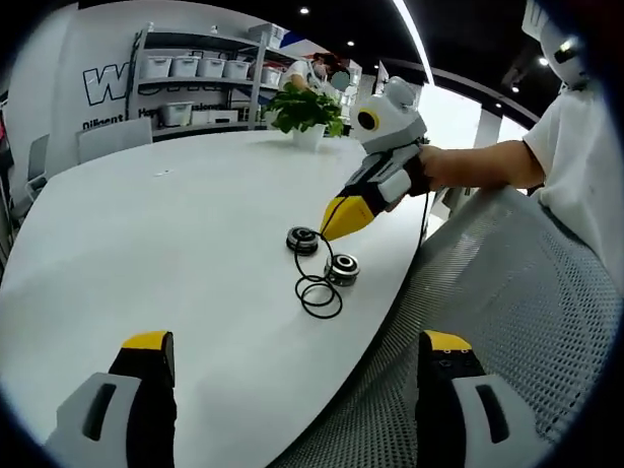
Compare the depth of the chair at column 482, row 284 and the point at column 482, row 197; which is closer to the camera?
the chair at column 482, row 284

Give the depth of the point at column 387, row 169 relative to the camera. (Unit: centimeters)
approximately 19.3 cm

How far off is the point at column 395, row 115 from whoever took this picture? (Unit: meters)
approximately 0.182 m

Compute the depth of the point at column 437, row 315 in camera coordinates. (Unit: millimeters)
approximately 191 mm

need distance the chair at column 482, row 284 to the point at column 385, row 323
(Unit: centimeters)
approximately 12.2 cm

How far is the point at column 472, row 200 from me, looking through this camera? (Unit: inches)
approximately 11.8 in

